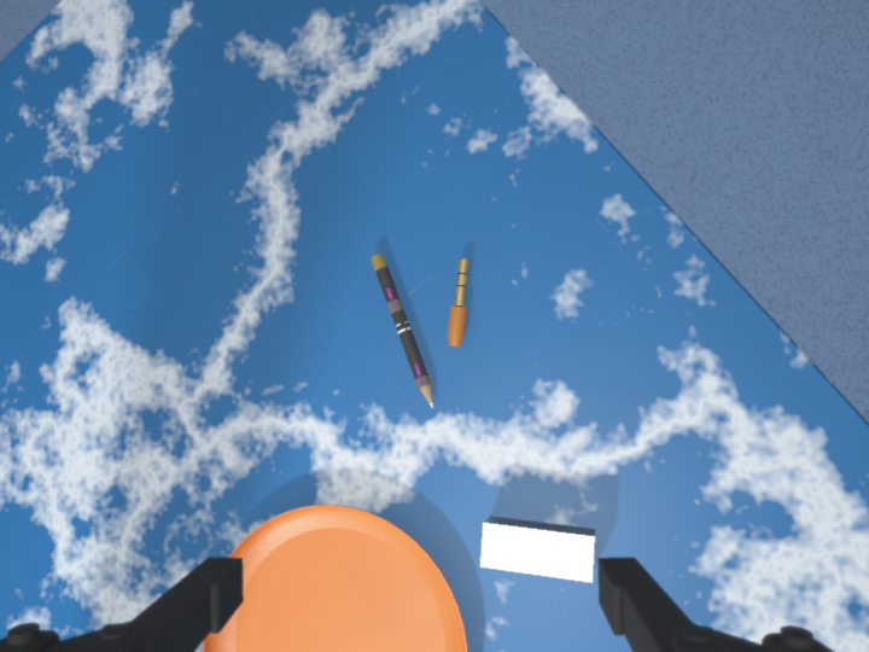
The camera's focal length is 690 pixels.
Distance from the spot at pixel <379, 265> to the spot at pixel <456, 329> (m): 0.06 m
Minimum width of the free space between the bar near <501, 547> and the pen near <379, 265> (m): 0.07 m
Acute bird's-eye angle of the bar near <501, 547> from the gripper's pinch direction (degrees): 5 deg
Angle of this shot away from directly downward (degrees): 15 deg
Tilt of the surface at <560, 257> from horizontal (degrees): 0 deg
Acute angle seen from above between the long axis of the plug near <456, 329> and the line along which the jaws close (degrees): 83 deg
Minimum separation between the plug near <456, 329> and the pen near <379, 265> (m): 0.02 m
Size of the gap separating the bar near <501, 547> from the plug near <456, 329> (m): 0.10 m
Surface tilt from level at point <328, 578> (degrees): 0 deg
